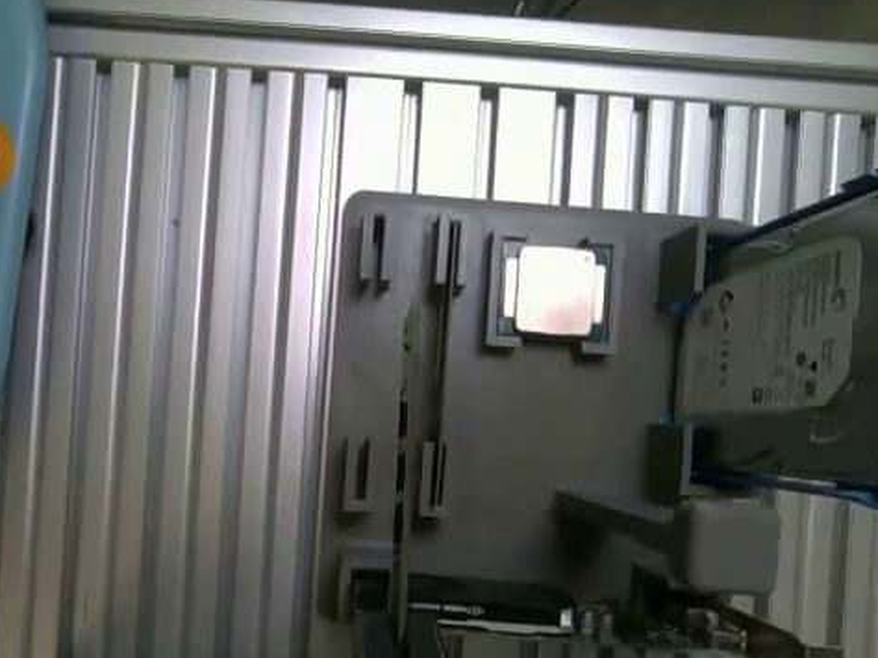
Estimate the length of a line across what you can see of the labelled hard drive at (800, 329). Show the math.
Real span ~ 9.9 cm
Edges: (800, 221), (800, 479)
Apparent span = 479 - 221 = 258 px
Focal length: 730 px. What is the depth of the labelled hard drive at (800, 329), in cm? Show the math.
Distance from the camera = focal length * real span / apparent span = 730 * 9.9 / 258 = 28.0 cm
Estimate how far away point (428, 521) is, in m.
0.366
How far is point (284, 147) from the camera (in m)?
0.374
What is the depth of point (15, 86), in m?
0.330
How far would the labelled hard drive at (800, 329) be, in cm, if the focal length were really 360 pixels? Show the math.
Distance from the camera = focal length * real span / apparent span = 360 * 9.9 / 258 = 13.8 cm
